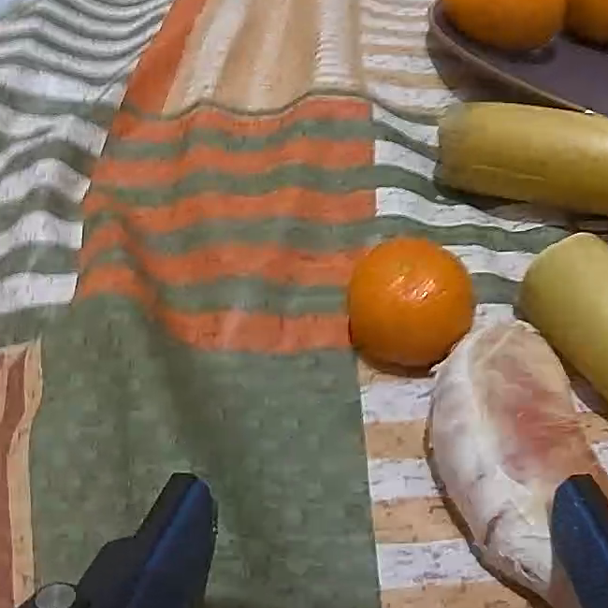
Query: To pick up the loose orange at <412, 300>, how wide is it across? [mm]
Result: For the loose orange at <412, 300>, the width is 35 millimetres.
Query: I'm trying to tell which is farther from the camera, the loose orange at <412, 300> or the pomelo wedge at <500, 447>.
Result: Depth comparison of the loose orange at <412, 300> and the pomelo wedge at <500, 447>: the farther is the loose orange.
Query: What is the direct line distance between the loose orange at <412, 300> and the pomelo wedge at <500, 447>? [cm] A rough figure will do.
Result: The 3D distance between the loose orange at <412, 300> and the pomelo wedge at <500, 447> comes to 5 centimetres.
